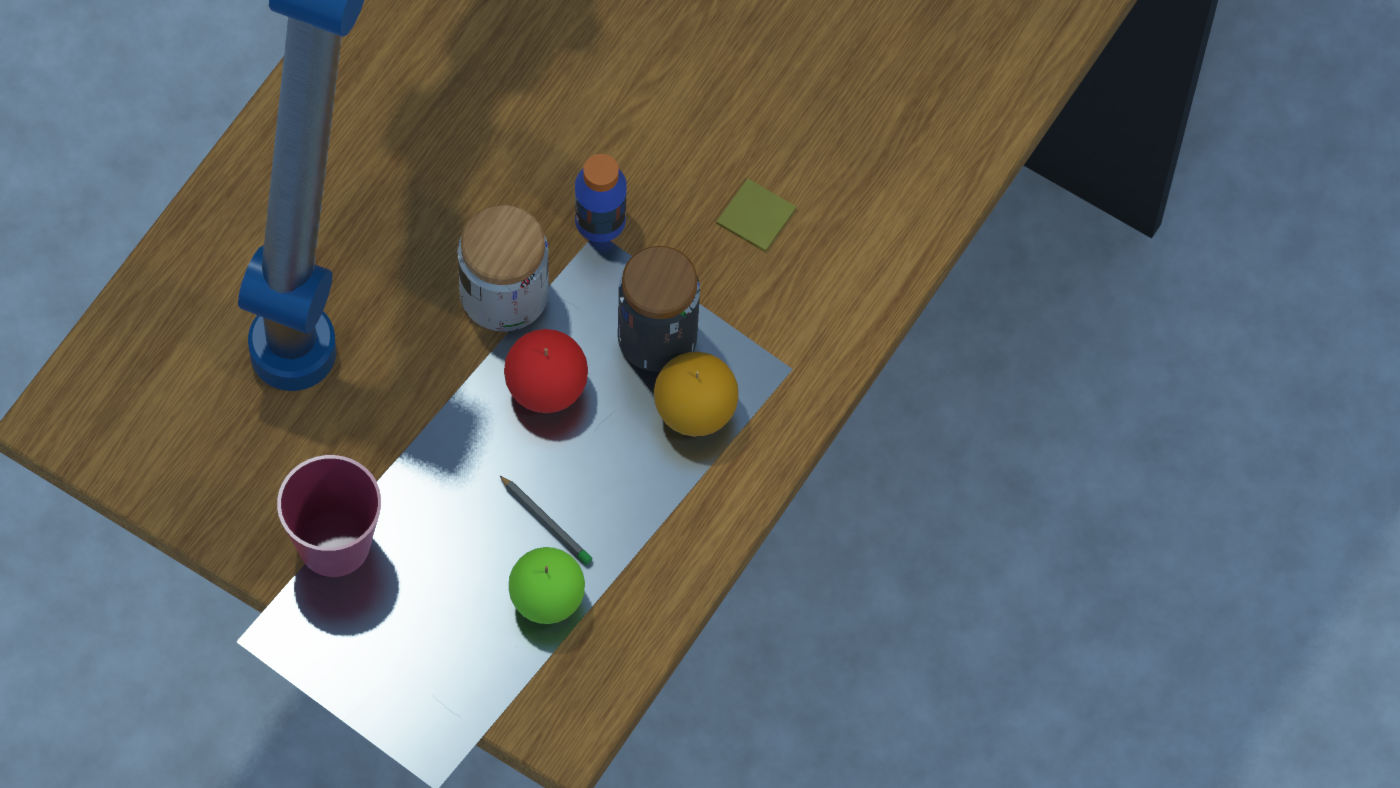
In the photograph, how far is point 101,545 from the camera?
4.838 metres

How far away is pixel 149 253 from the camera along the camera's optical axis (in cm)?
408.5

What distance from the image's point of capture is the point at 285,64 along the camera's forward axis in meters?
3.729

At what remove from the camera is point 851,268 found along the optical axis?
4097mm

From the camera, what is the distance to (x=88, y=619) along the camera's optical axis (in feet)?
15.759

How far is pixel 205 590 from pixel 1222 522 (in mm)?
1052

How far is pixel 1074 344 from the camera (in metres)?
4.962

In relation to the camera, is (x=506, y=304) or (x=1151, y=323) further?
(x=1151, y=323)

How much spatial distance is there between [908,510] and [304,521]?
3.486 feet

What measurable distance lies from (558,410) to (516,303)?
98 millimetres

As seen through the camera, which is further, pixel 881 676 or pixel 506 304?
pixel 881 676

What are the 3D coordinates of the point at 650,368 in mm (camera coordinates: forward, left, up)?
(4038, 42, 22)

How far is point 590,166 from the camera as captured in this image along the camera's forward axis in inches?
158.42

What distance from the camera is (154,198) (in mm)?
5005

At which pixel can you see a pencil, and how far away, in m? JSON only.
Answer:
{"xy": [547, 521], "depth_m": 3.980}

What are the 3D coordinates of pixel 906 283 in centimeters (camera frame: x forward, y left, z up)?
(409.2, -17.9, 9.6)

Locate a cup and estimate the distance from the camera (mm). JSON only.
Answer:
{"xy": [330, 513], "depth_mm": 3982}

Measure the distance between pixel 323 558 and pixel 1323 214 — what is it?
5.020 feet

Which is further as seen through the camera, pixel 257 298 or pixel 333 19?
pixel 257 298
